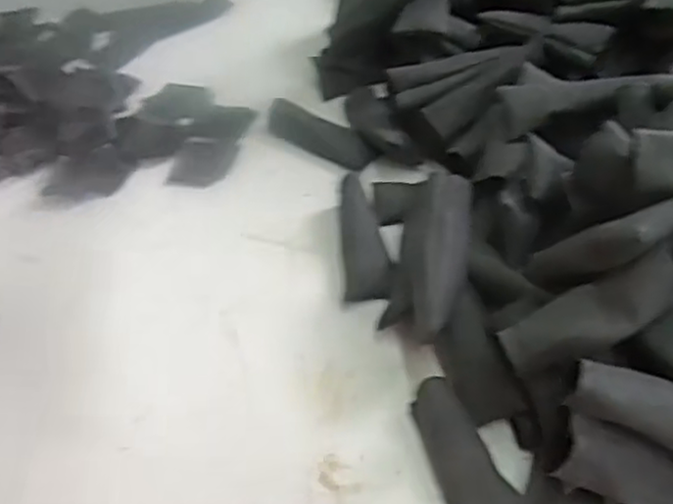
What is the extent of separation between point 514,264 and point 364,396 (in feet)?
0.413

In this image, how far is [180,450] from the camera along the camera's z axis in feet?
1.461

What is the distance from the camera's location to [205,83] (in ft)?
2.351

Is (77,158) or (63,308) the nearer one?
(63,308)

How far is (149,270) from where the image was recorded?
54.4 centimetres

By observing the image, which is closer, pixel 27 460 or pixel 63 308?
pixel 27 460

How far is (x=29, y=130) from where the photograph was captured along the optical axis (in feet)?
2.165

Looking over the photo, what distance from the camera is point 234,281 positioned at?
1.753 feet

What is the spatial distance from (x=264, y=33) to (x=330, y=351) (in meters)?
0.401

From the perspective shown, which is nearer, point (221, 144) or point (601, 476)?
point (601, 476)

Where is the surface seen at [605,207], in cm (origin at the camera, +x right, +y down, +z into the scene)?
(15.6, -2.5, 41.4)

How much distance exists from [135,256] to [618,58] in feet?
1.352

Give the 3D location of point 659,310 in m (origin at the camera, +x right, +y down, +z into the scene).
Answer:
(0.168, 0.031, 0.372)

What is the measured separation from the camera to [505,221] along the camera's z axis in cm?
45.1

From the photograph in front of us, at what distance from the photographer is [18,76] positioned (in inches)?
28.13

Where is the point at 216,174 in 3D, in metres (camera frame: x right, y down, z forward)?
(-0.101, -0.065, 0.617)

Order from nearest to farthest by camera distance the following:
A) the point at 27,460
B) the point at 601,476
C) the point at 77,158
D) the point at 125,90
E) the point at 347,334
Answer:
the point at 601,476, the point at 27,460, the point at 347,334, the point at 77,158, the point at 125,90

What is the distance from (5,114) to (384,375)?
0.435 m

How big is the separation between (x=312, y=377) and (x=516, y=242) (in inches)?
6.17

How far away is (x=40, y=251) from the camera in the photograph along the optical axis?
0.567 meters

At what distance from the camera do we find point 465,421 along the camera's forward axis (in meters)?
0.419

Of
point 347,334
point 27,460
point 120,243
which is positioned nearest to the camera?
point 27,460

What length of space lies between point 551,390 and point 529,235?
102 millimetres
